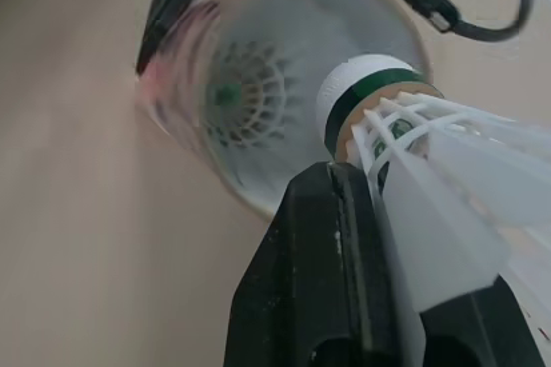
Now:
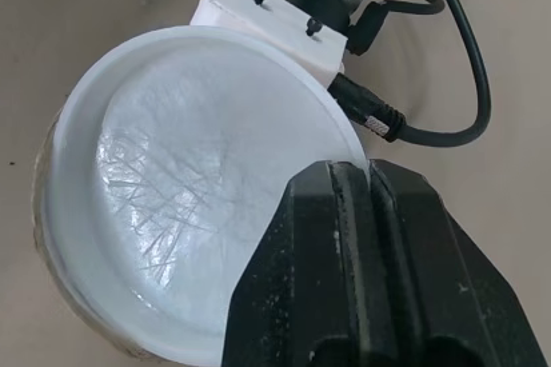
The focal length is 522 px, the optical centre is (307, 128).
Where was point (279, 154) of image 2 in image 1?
[352, 72]
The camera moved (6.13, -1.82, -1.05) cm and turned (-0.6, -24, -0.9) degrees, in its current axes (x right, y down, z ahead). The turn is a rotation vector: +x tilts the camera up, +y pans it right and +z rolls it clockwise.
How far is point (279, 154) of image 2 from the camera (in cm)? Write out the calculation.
In image 1: (352, 72)
Lens distortion: small
Corrected for the turn = (352, 72) rotated by (0.6, 24, 0.9) degrees = (597, 61)
Parallax in x = 597 − 279 = 318 px
Pixels from centre = 597 − 307 = 290 px
Depth = (focal length × move right − pixels from centre × move ahead) ÷ parallax = (522 × 6.13 − 290 × (-1.05)) ÷ 318 = (3199.86 − (-304.5)) ÷ 318 = 3504.36 ÷ 318 = 11.0 cm
